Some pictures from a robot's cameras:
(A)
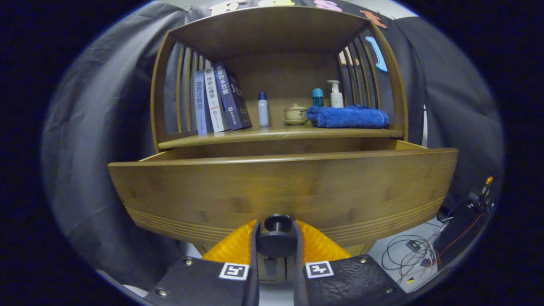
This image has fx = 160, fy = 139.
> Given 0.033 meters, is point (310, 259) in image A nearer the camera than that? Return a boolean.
false
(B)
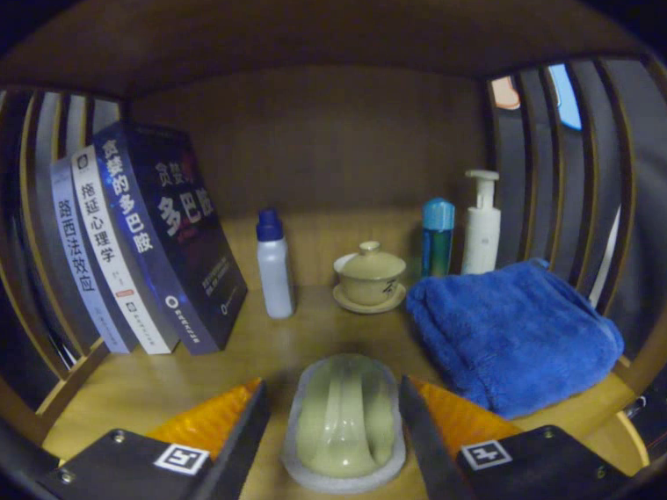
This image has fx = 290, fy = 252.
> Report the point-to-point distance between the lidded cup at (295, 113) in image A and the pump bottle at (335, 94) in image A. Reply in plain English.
0.171 meters
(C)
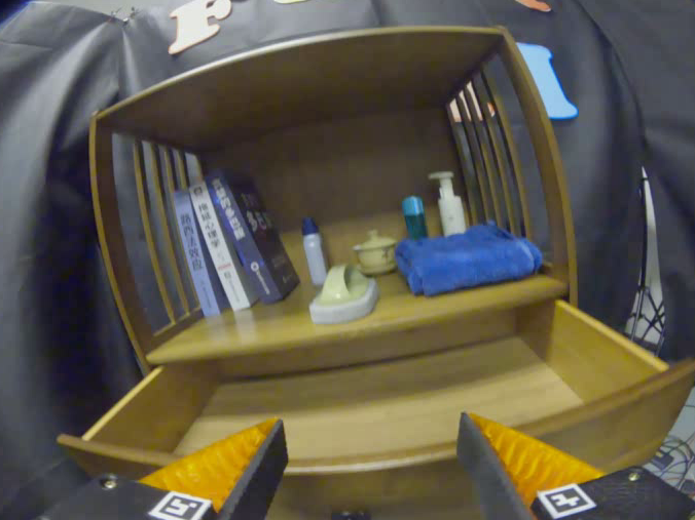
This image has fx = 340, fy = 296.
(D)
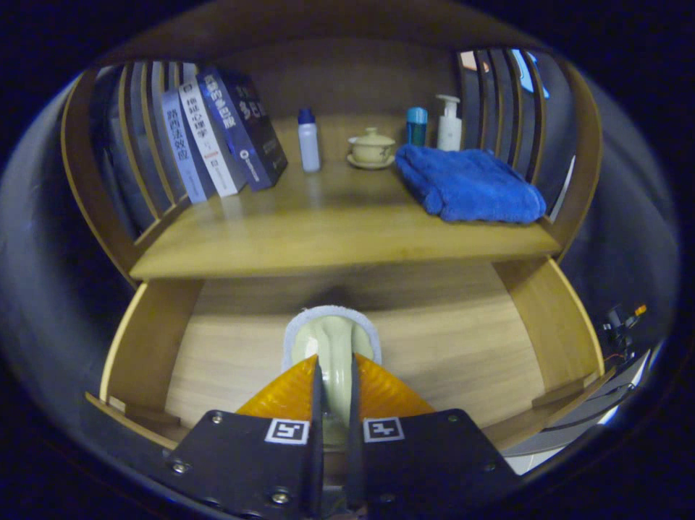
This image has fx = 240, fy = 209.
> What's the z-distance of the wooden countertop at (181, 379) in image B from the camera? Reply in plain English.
Maybe 0.212 meters.
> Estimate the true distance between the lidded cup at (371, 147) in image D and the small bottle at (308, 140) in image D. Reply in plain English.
0.103 meters or so.
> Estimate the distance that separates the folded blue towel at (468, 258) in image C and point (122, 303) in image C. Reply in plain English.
Just about 0.431 meters.
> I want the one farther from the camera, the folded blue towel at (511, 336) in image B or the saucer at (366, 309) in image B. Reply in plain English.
The more distant is the saucer.
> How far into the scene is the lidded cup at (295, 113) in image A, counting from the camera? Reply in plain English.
About 0.489 meters.
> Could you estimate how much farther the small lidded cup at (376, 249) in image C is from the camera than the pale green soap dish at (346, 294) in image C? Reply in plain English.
0.199 meters farther.
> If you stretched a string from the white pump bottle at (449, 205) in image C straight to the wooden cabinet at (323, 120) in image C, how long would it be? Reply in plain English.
I get 0.328 meters.
